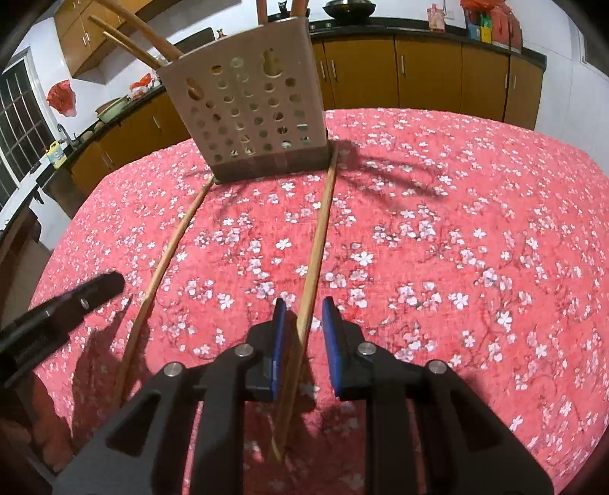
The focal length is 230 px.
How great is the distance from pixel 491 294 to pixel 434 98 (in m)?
1.415

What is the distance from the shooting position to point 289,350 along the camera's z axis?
0.383 feet

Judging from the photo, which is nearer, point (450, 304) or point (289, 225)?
point (450, 304)

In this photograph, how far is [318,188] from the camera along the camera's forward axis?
196 mm

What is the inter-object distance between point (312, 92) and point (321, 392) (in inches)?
7.97

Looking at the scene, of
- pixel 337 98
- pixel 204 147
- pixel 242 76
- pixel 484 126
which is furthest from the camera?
pixel 337 98

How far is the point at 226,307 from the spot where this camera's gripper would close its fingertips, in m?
0.052

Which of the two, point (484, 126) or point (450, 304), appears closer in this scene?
point (450, 304)

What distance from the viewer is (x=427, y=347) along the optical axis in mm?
103

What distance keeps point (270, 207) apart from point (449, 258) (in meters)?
0.143

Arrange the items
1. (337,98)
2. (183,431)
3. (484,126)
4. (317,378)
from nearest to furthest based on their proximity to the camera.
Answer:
(183,431) → (317,378) → (484,126) → (337,98)

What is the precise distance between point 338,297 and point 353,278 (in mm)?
15

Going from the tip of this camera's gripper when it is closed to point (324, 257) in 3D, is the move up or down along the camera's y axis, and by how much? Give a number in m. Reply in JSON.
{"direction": "up", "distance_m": 0.031}

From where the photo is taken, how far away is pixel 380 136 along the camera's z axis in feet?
0.776

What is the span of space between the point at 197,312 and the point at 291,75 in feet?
0.611

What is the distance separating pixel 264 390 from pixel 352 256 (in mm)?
102

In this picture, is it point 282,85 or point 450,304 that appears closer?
point 450,304

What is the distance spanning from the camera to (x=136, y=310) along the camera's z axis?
155mm

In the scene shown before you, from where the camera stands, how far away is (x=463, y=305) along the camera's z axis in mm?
110

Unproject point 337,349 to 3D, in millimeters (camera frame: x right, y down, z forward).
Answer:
(13, 38, 81)

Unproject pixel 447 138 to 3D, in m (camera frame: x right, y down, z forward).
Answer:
(0.173, -0.131, 0.218)

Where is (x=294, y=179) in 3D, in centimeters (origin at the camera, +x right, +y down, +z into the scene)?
(-0.8, -6.5, 21.3)

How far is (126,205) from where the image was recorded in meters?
0.278

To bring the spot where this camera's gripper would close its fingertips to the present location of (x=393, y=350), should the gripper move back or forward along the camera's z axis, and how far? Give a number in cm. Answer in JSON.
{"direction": "back", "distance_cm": 2.2}

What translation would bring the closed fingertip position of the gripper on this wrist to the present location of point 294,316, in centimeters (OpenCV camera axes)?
(-0.6, 0.2, 0.1)

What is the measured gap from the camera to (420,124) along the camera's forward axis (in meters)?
0.246

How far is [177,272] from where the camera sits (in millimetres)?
169
